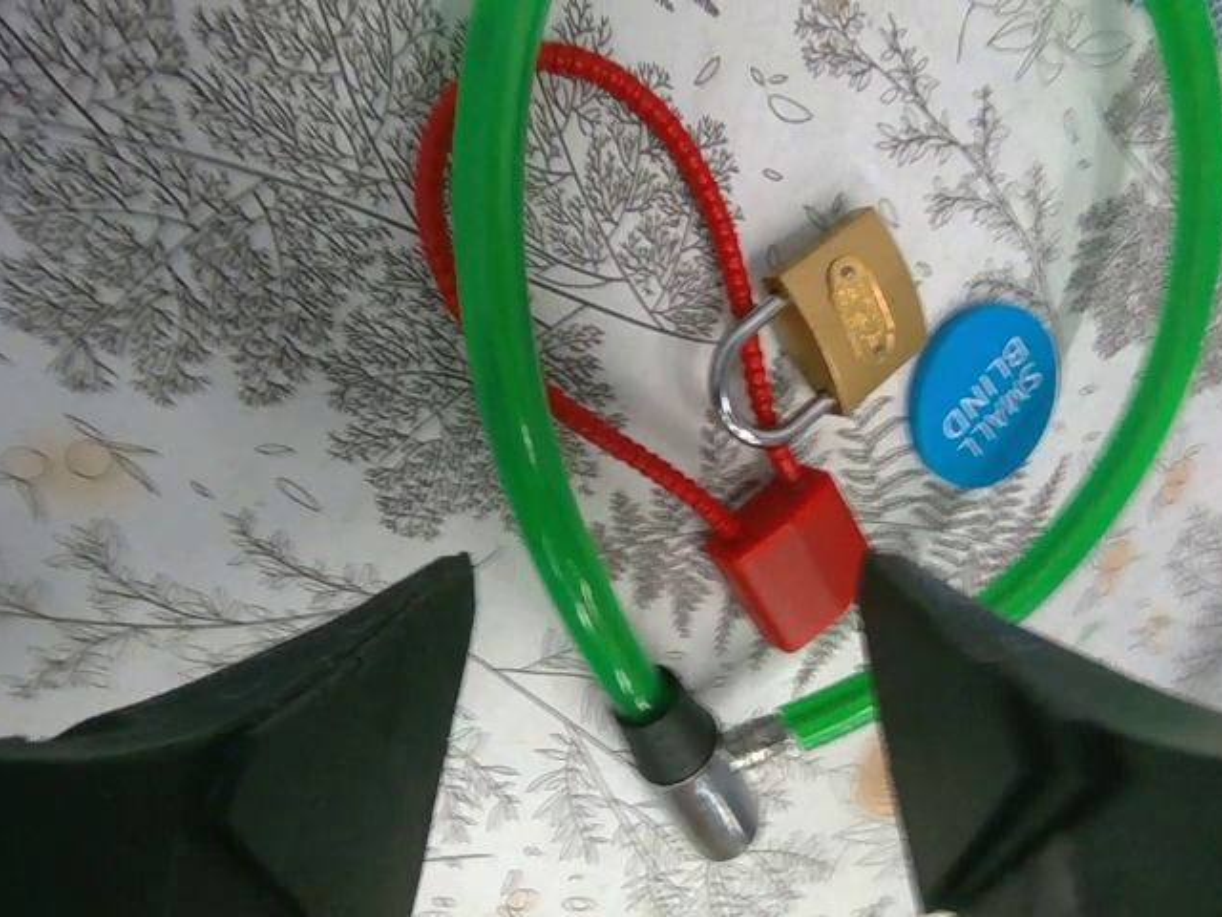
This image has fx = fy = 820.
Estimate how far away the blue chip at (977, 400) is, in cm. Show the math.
Real size ≈ 5.0 cm
Edge pixels: (934, 475), (1030, 312)
Size in the image = √((1030 - 934)² + (475 - 312)²) = 189 px
Depth = focal length × real size / size in the image = 820 × 5.0 / 189 = 21.7 cm
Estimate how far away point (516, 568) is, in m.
0.18
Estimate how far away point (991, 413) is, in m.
0.22
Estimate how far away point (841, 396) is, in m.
0.19
